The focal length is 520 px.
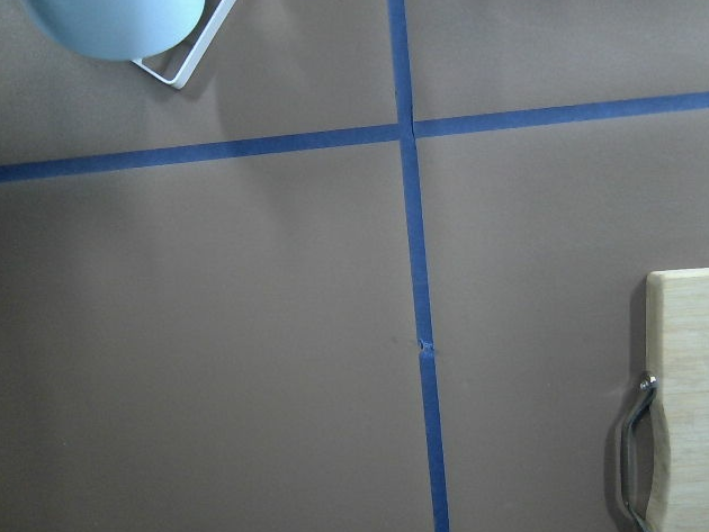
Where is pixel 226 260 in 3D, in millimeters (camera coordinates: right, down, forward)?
(-79, -3, 325)

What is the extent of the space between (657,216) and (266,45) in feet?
0.850

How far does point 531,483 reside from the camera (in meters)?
0.339

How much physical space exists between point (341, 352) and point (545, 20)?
23.5 cm

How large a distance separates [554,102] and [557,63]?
0.023m

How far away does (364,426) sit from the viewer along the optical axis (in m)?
0.335

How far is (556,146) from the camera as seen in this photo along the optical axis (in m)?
0.317

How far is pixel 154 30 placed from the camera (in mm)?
219

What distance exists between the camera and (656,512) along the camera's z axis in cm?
33.0

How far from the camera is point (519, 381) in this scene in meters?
0.332

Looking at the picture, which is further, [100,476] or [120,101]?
[100,476]

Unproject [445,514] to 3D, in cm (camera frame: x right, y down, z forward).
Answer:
(5.9, 16.3, 34.1)

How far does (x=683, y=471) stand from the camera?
0.321 metres

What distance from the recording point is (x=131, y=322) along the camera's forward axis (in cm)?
32.9

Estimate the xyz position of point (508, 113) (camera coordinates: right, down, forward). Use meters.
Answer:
(0.092, -0.092, 0.315)

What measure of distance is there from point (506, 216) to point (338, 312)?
0.393 ft

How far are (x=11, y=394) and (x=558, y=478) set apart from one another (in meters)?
0.357

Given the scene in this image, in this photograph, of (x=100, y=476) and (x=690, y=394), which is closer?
(x=690, y=394)

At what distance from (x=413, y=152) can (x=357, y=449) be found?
191 millimetres

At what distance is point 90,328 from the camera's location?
1.080ft
